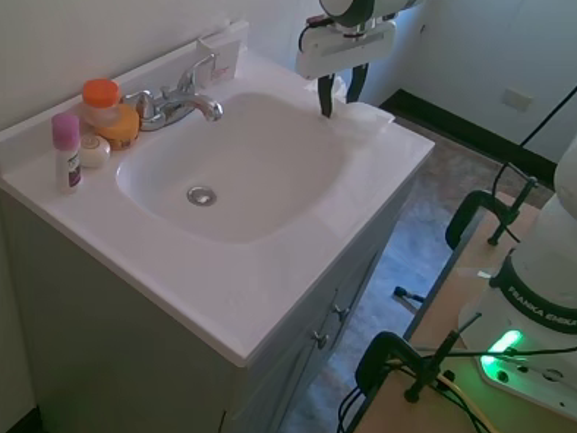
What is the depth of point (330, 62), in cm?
99.1
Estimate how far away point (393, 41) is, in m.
1.038
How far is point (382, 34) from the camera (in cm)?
102.3
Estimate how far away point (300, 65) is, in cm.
98.0
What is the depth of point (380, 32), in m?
1.017
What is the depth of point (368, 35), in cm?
100.6
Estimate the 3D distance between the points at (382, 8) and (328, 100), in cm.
24.8
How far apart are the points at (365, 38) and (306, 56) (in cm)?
12.5
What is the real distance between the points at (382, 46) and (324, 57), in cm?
13.2
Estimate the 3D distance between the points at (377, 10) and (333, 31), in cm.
15.0
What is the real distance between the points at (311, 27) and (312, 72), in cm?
7.7
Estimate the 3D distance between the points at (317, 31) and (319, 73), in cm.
7.3
